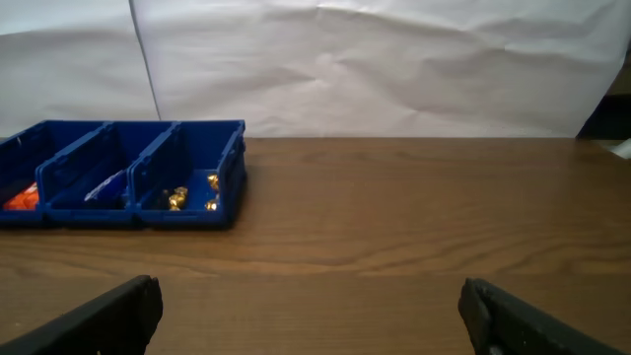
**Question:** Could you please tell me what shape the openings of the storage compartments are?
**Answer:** They are roughly rectangular.

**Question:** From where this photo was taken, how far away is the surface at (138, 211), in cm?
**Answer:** about 34.7 cm

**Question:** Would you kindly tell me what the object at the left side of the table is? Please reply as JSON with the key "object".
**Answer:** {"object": "blue tray with three bins"}

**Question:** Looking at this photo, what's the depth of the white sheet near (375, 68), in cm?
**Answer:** about 53.5 cm

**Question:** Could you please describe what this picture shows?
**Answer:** A wooden table with a blue three-bin tray holding a few small items stands before a white, slightly wrinkled backdrop, with the dark tips of a gripper visible at the bottom edge.

